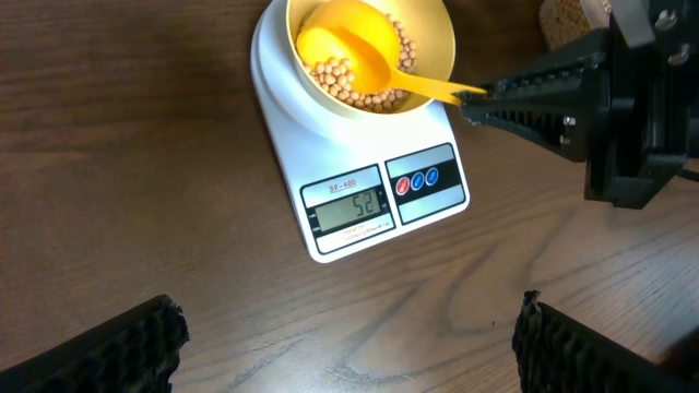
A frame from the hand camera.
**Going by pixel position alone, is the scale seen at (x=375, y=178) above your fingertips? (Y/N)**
Y.

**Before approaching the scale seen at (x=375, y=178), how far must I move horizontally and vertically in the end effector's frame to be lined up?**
0.018 m right; 0.040 m down.

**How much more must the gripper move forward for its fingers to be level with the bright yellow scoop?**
0.163 m.

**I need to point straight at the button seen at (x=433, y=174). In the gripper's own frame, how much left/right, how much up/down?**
0.069 m right; 0.044 m down.

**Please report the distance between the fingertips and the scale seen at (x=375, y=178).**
0.197 m.

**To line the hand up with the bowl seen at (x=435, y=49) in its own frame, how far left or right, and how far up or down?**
0.062 m right; 0.055 m up.

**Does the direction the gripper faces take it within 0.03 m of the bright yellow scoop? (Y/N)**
N.

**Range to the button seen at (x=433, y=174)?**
0.303 m.

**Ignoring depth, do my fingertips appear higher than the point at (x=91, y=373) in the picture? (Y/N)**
Y.

